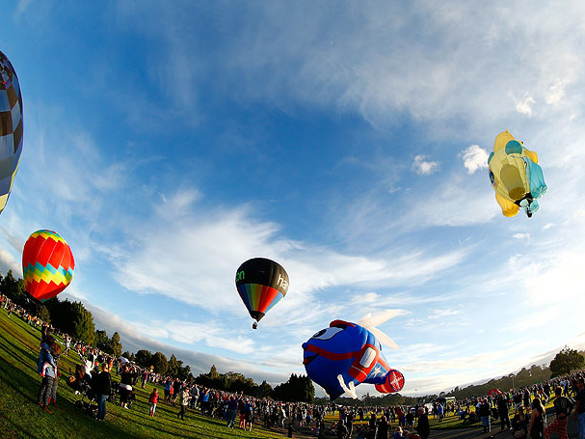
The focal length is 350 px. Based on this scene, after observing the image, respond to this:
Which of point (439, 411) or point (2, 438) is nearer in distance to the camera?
point (2, 438)

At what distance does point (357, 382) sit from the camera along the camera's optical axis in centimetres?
2411

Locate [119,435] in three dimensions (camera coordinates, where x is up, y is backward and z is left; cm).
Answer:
(-656, -1074, 523)

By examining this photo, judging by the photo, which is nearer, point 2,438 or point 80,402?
point 2,438

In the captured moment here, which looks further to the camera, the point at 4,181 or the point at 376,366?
the point at 376,366

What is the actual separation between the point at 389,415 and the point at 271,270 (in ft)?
95.3

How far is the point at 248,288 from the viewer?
28659 millimetres

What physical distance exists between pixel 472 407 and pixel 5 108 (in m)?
42.8

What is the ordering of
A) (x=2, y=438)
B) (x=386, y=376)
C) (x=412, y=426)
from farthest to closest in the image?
(x=412, y=426), (x=386, y=376), (x=2, y=438)

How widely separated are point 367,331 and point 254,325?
9432 millimetres

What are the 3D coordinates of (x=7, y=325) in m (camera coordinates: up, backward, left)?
(-8.22, -27.58, 22.02)

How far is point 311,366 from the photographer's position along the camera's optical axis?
23846 mm

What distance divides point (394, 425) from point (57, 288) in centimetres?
3775

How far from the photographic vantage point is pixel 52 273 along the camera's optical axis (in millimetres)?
25126

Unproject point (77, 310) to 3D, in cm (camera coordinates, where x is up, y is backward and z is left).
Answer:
(-1952, -7636, 4603)

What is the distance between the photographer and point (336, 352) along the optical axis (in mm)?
23021

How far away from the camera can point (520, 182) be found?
48.3ft

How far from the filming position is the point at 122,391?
1519 cm

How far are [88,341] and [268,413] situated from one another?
63049 mm

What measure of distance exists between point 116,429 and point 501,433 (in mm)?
19187

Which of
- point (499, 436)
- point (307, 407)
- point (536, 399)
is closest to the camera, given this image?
point (536, 399)

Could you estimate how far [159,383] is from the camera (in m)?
48.9

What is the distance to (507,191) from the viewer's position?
15.2m
